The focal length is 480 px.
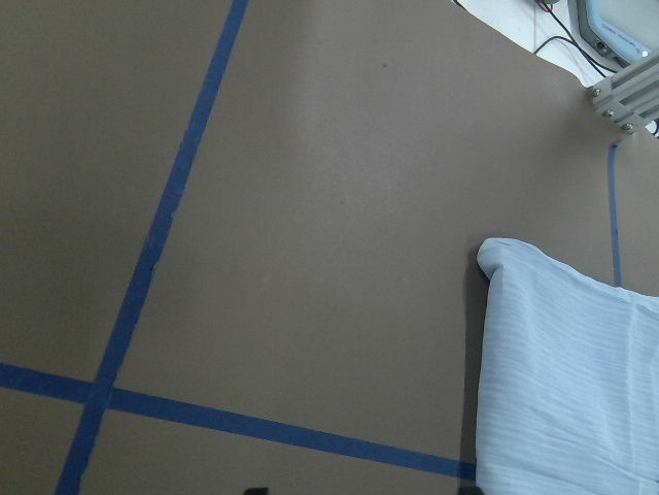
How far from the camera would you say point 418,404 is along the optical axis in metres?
0.31

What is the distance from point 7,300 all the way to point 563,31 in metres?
0.81

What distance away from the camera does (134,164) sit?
268 mm

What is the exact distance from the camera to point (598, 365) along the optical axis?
1.297 ft

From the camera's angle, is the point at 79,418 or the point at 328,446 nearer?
the point at 79,418

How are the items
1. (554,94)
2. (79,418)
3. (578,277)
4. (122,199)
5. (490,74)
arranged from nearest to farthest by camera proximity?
(79,418) → (122,199) → (578,277) → (490,74) → (554,94)

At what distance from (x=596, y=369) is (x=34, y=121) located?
433mm

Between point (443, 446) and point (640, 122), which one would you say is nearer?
point (443, 446)

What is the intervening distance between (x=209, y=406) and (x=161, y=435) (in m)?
0.03

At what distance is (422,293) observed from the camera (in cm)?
33.6

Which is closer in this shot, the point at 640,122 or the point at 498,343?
the point at 498,343

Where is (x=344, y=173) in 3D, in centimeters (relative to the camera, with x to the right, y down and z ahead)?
(1.0, -5.3, 33.4)

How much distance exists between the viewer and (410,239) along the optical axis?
34.4 centimetres

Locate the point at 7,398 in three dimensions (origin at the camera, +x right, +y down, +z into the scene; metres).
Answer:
(-0.143, 0.066, 0.211)

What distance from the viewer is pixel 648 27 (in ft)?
2.70

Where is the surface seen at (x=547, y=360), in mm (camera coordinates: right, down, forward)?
(165, 84, 364)

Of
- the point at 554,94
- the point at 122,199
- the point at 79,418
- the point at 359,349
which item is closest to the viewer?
the point at 79,418

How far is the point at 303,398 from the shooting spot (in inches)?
10.77

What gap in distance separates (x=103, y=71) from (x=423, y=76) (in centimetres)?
24.8

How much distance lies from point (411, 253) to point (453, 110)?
0.14 meters

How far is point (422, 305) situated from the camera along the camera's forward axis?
1.091ft

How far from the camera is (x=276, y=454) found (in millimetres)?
258

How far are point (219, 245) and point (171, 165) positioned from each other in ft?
0.18
